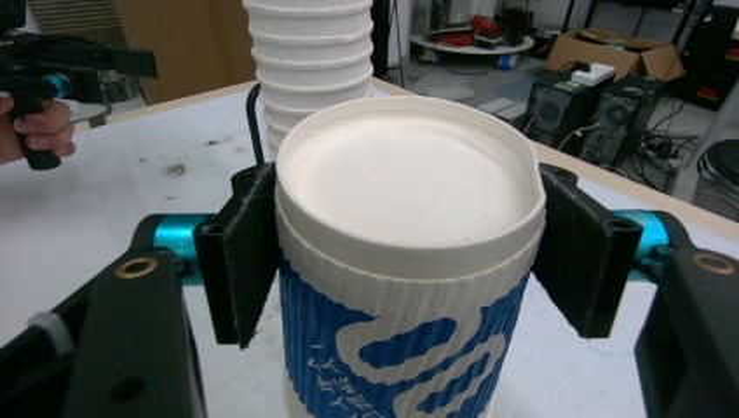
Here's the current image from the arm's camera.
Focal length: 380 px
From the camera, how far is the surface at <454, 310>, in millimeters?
Maybe 73 millimeters.
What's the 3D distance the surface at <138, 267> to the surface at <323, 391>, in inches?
About 2.0 inches, straight-line.
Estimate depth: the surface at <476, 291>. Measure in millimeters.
72 millimeters or so.
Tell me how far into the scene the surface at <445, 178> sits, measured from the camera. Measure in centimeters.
I'd estimate 8.6 centimeters.
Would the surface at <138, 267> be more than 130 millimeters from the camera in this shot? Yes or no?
No.
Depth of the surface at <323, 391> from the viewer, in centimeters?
I'd say 9.1 centimeters.
